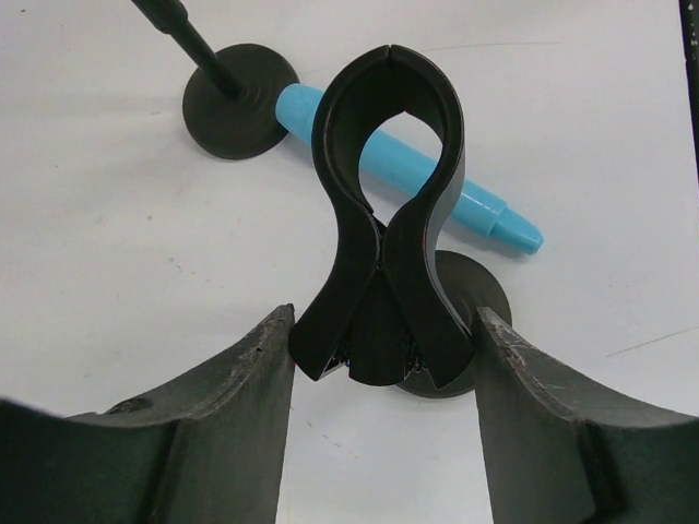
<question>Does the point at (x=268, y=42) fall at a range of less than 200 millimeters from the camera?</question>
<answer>nope</answer>
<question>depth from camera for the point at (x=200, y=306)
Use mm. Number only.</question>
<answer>407</answer>
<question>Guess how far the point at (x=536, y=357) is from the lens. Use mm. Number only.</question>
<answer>98</answer>
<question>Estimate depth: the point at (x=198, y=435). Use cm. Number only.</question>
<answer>7.0</answer>
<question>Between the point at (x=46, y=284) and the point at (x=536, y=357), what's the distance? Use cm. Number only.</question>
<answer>47.3</answer>
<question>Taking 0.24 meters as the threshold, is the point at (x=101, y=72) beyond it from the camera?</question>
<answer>yep</answer>
